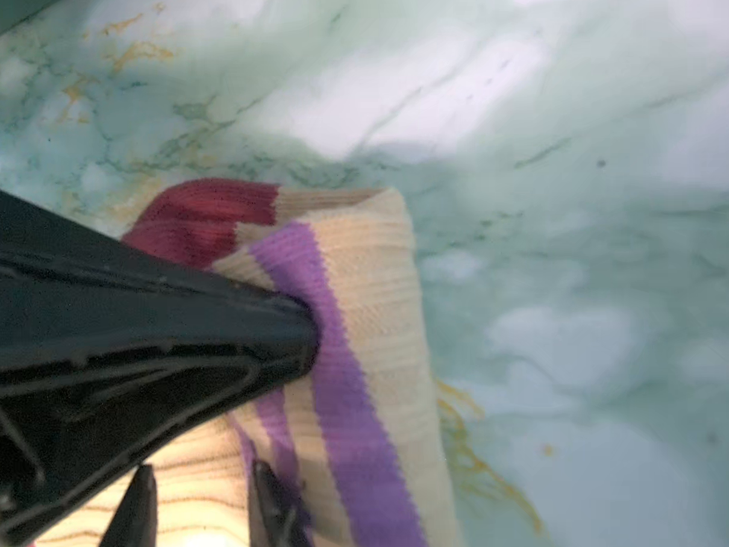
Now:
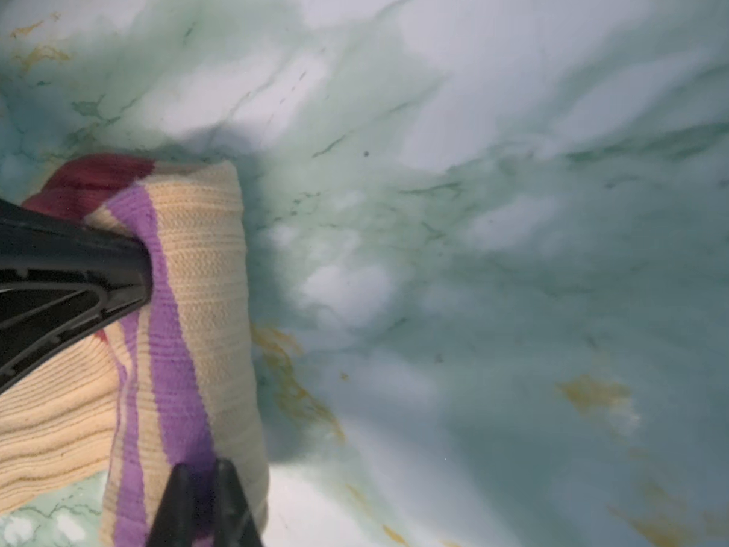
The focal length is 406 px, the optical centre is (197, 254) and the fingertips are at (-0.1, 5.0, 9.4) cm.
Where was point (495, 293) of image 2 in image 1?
out of view
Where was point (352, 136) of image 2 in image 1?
[580, 140]
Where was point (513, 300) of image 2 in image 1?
out of view
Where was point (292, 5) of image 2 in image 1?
out of view
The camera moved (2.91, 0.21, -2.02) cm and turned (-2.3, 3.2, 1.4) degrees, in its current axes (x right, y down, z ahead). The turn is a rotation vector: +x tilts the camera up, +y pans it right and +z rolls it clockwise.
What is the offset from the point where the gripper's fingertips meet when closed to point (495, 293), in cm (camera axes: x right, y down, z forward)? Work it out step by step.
Same point in image 1: out of view, so can't triangulate
Depth by eye ≈ 8.9 cm
Right of the camera = (x - centre x) · depth / focal length = (495 - 197) · 8.9 / 406 = 6.5 cm
Down from the camera = (y - centre y) · depth / focal length = (293 - 254) · 8.9 / 406 = 0.9 cm
Offset = (right, down, depth) - fingertips = (6.5, 0.9, 8.9) - (-0.1, 5.0, 9.4) = (6.6, -4.1, -0.5) cm
Would the fingertips close on that exact spot? no
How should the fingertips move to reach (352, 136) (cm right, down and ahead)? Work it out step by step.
Same point in image 1: (580, 140)
Lens distortion: small
With the camera's turn undone = (580, 140) rotated by (2.3, -3.2, -1.4) degrees = (541, 119)
Parallax in x = 541 - 352 = 189 px
Pixels from centre = 541 - 197 = 344 px
Depth = (focal length · move right - pixels from centre · move ahead) / parallax = (406 · 2.91 - 344 · (-2.02)) / 189 = (1181.46 - (-694.88)) / 189 = 1876.34 / 189 = 9.9 cm
Right of the camera ≈ 3.8 cm
Down from the camera ≈ -2.7 cm
Offset = (right, down, depth) - fingertips = (3.8, -2.7, 9.9) - (-0.1, 5.0, 9.4) = (3.9, -7.7, 0.5) cm
Would the fingertips close on that exact spot? no
